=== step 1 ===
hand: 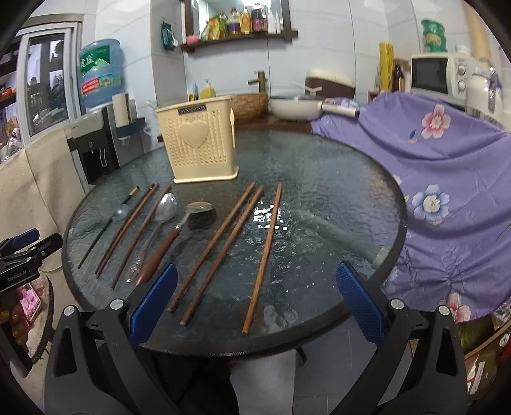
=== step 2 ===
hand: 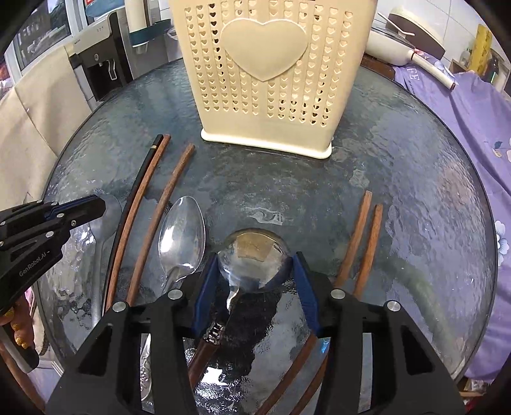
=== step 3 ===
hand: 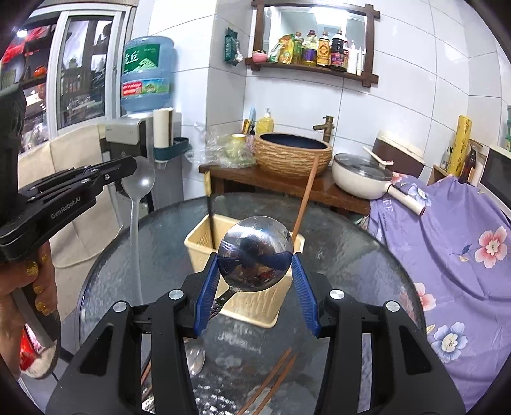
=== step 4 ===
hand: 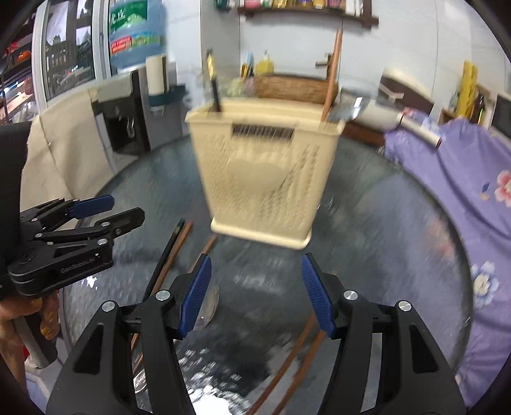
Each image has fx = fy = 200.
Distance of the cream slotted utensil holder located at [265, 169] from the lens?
about 18.0 centimetres
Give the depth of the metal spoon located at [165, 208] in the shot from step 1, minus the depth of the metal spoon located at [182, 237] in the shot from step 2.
16.1 centimetres
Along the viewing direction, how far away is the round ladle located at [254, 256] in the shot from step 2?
about 11.4 centimetres
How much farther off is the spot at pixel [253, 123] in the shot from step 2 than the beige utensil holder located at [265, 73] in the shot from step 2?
about 4.6 centimetres
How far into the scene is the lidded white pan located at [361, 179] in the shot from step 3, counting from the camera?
about 67.1 centimetres
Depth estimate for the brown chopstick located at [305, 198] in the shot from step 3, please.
about 25.1 centimetres
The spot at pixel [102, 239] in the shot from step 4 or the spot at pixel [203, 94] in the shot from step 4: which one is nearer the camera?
the spot at pixel [102, 239] in the shot from step 4
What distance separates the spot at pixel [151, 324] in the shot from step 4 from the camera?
about 5.5 centimetres
